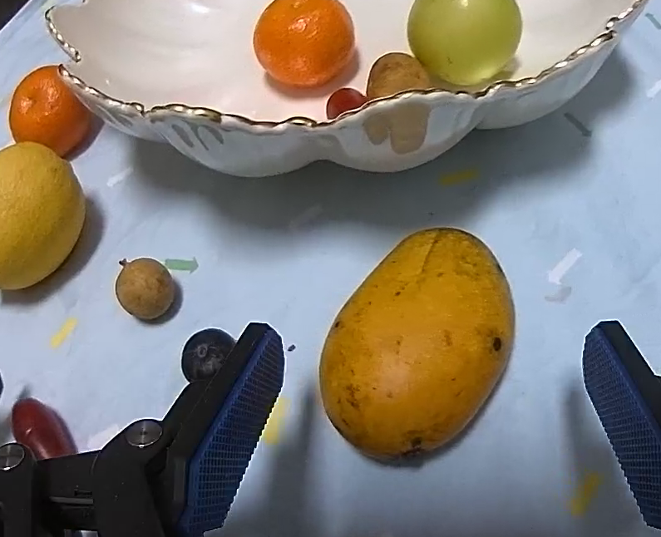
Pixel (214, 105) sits 22.6 centimetres from the camera.
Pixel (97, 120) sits 24.5 centimetres from the camera.
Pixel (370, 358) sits 13.0 centimetres from the camera.
